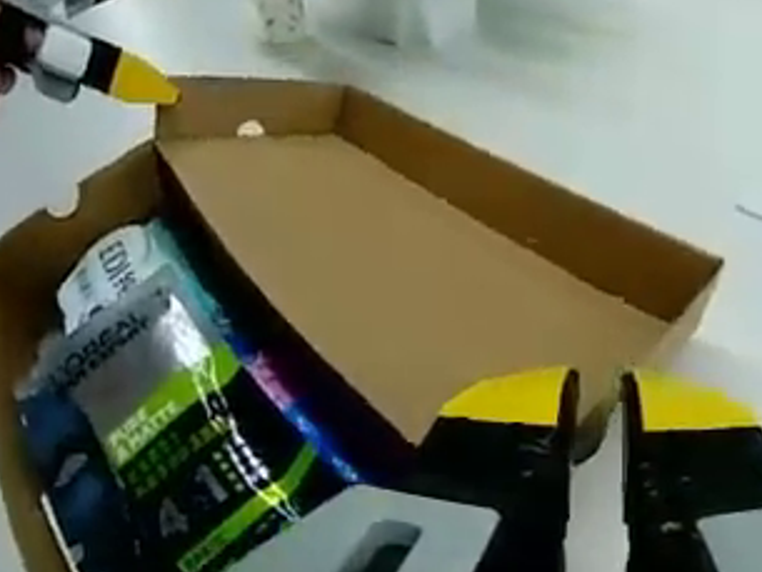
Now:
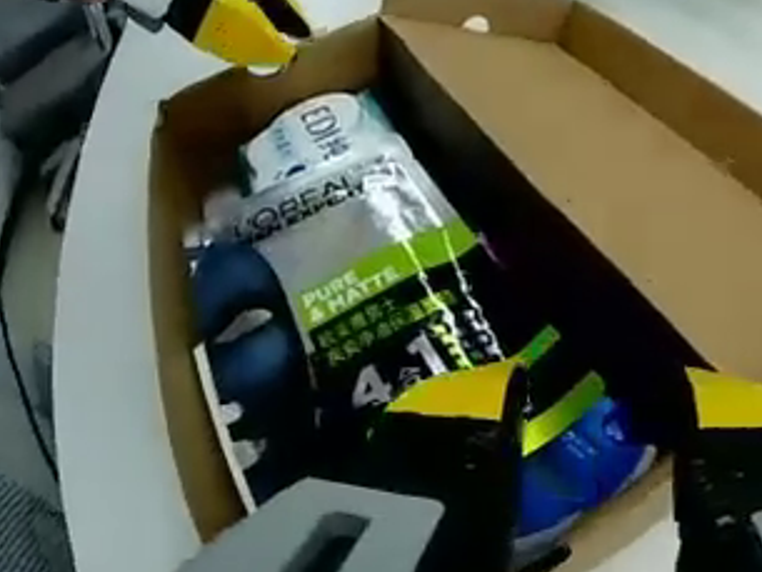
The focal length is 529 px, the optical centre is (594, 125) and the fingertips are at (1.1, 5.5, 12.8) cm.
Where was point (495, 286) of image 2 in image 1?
[260, 407]
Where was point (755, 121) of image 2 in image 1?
[532, 183]
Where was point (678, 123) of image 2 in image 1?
[458, 198]
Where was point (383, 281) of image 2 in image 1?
[167, 414]
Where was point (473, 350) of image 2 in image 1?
[247, 474]
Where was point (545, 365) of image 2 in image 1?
[309, 477]
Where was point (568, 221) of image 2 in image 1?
[300, 336]
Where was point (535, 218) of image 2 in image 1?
[285, 334]
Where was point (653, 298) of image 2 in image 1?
[378, 404]
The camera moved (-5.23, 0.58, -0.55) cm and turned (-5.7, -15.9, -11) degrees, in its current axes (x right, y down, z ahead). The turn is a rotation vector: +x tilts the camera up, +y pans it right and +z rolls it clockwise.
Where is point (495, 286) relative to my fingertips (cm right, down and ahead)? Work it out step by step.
In image 1: (260, 407)
Lens distortion: too large to triangulate
Depth: about 17.8 cm
Right of the camera: about -3.5 cm
Down from the camera: about 5.7 cm
Offset = (right, down, depth) - fingertips = (-3.5, 5.7, 17.8) - (1.1, 5.5, 12.8) = (-4.6, 0.2, 5.0) cm
If I closed now, would that point be between the fingertips? no
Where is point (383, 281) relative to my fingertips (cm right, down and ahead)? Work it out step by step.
In image 1: (167, 414)
Lens distortion: too large to triangulate
Depth: about 17.5 cm
Right of the camera: about -7.7 cm
Down from the camera: about 5.7 cm
Offset = (right, down, depth) - fingertips = (-7.7, 5.7, 17.5) - (1.1, 5.5, 12.8) = (-8.8, 0.2, 4.7) cm
If I closed now, would that point be between the fingertips? no
